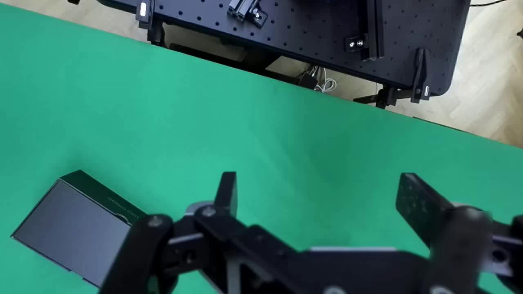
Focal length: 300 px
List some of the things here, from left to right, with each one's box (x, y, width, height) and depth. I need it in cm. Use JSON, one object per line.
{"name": "black cardboard box", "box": [11, 170, 135, 117], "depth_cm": 39.8}
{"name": "black perforated metal board", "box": [154, 0, 316, 96], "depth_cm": 53.5}
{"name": "white cable", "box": [315, 67, 22, 26], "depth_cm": 136.5}

